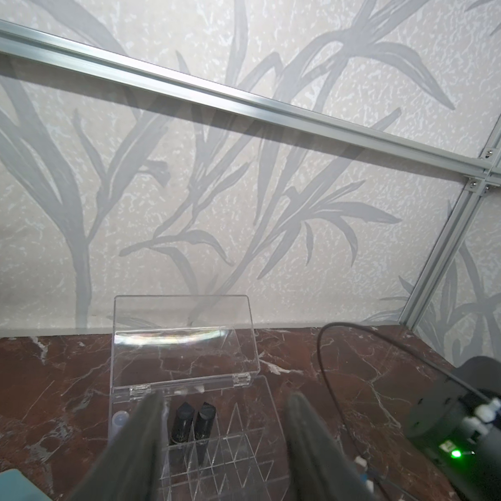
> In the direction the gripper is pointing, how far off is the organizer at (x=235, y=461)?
about 0.133m
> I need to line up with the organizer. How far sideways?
0.017m to the right
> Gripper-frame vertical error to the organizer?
0.283m down
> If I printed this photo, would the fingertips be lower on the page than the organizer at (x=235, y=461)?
no
